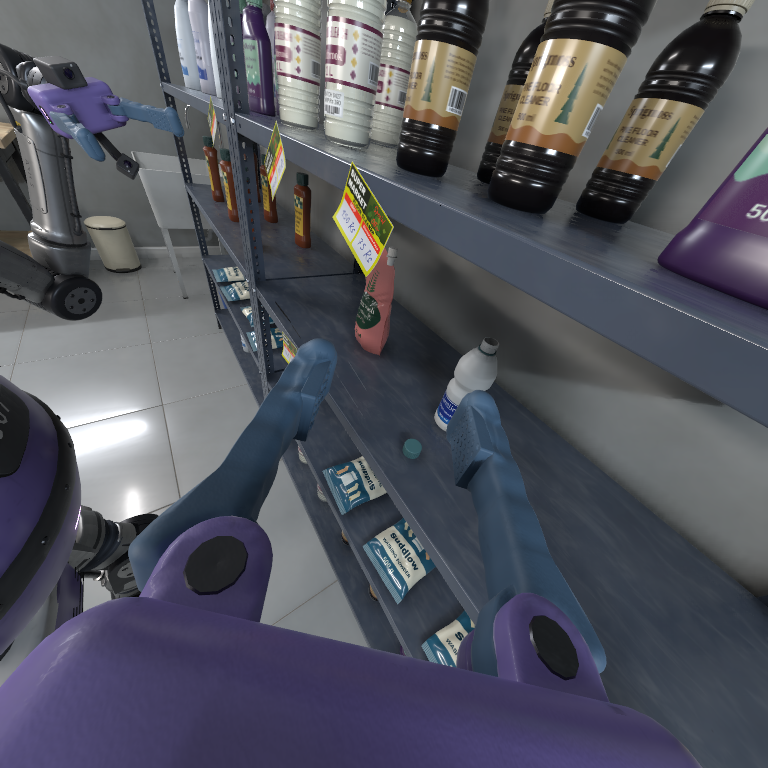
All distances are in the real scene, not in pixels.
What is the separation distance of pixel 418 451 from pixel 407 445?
0.071 feet

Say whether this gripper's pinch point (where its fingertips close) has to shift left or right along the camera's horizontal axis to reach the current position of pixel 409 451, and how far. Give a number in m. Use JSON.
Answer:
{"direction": "right", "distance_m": 0.039}

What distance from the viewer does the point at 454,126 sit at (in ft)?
1.096

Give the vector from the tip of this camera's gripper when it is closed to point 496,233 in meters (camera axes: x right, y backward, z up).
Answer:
(0.077, -0.071, 0.114)

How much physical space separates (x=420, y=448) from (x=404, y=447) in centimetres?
2.8

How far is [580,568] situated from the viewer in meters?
0.416

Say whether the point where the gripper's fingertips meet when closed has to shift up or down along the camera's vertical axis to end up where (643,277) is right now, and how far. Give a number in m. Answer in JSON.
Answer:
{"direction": "up", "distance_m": 0.068}

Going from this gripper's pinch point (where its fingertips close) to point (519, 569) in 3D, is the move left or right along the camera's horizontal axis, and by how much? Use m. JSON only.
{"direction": "right", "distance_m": 0.028}

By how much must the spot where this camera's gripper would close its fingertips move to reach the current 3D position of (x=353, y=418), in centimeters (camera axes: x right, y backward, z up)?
(-6.4, -40.9, -6.2)

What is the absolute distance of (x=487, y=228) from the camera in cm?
21.1

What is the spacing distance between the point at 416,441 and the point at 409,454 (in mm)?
28

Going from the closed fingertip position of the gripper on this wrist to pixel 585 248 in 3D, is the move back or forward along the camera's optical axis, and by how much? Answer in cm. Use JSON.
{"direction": "forward", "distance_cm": 6.7}

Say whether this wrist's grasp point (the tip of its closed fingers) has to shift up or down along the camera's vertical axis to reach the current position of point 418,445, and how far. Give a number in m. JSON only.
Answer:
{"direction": "down", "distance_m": 0.105}

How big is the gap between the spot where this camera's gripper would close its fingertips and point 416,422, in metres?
0.442

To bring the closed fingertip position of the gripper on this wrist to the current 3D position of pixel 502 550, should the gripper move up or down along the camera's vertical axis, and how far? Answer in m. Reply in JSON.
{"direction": "down", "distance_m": 0.042}

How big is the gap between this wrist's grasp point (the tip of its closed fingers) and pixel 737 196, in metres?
0.231

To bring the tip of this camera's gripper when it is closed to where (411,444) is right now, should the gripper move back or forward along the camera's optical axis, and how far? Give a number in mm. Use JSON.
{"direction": "forward", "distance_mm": 367}

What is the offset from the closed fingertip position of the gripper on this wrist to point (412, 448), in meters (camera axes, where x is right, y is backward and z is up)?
(0.044, -0.361, -0.109)

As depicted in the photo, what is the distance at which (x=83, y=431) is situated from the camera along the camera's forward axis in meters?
1.349

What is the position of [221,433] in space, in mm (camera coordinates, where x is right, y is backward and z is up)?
(-845, -1475, -257)
